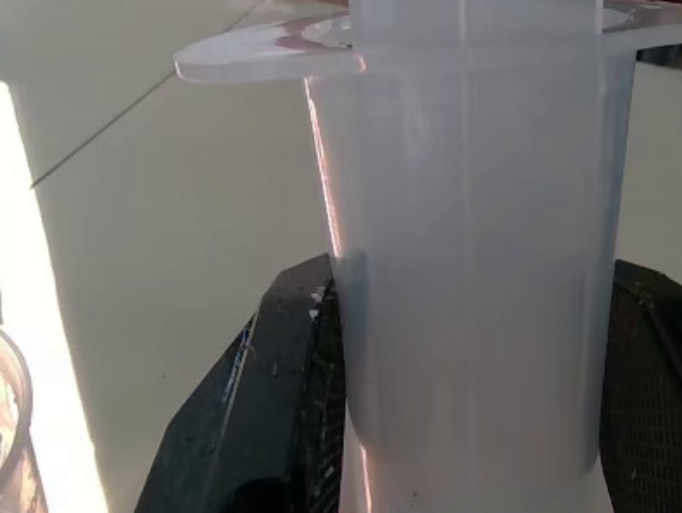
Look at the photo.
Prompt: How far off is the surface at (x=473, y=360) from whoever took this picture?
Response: about 8.1 cm

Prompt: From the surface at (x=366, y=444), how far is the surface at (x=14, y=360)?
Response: about 10.1 cm

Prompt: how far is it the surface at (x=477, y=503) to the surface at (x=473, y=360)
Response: about 2.1 cm

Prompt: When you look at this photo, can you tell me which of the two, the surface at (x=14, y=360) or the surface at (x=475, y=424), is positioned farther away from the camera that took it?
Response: the surface at (x=14, y=360)

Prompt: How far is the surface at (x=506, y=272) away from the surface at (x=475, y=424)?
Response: about 2.1 cm

